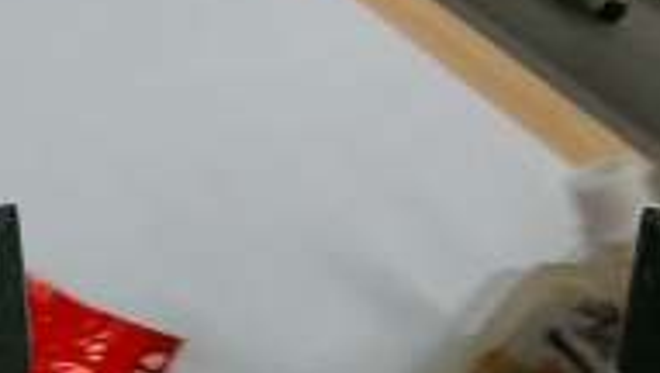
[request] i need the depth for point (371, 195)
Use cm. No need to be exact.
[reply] about 39 centimeters
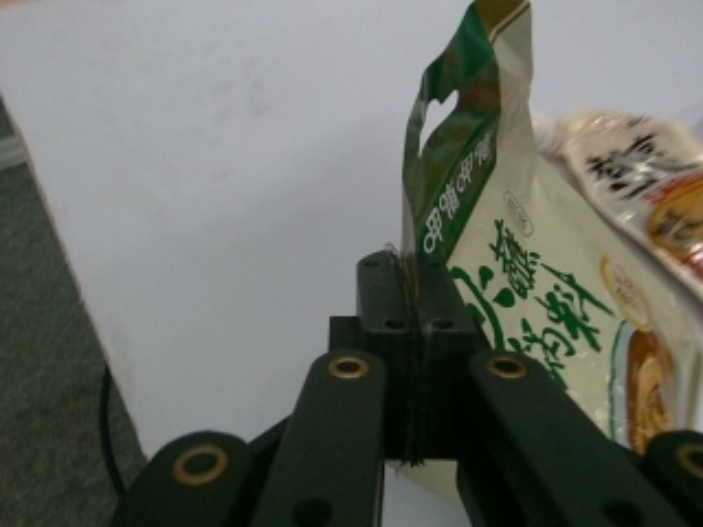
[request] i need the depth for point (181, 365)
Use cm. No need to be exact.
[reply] about 19 centimeters
